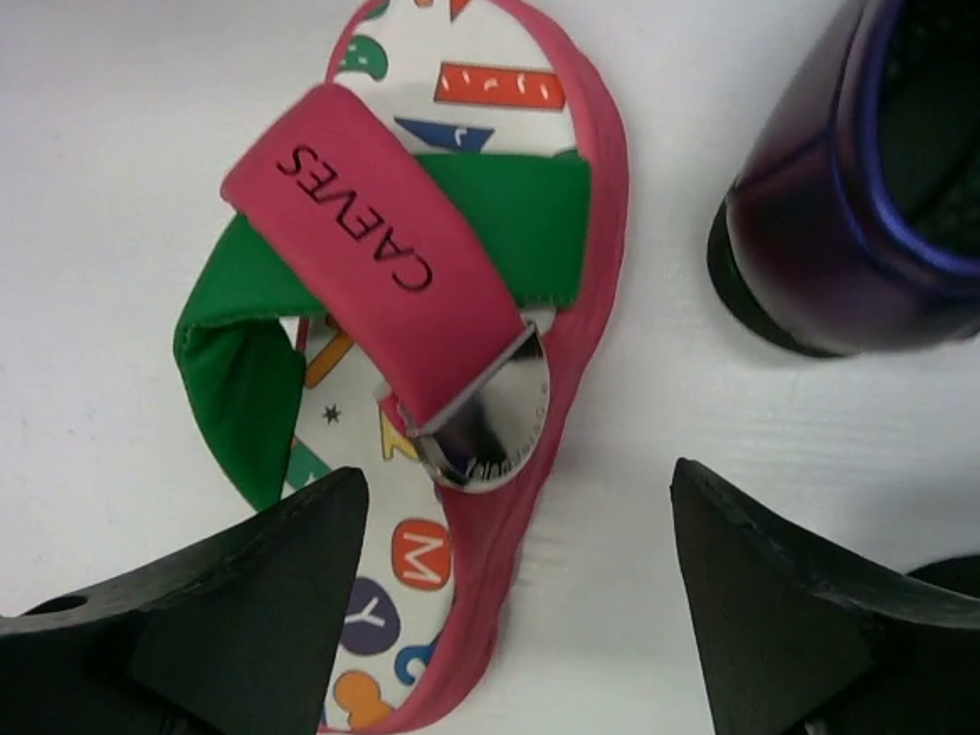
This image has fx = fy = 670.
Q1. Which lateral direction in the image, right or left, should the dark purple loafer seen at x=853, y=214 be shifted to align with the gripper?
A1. left

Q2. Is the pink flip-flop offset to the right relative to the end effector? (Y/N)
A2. N

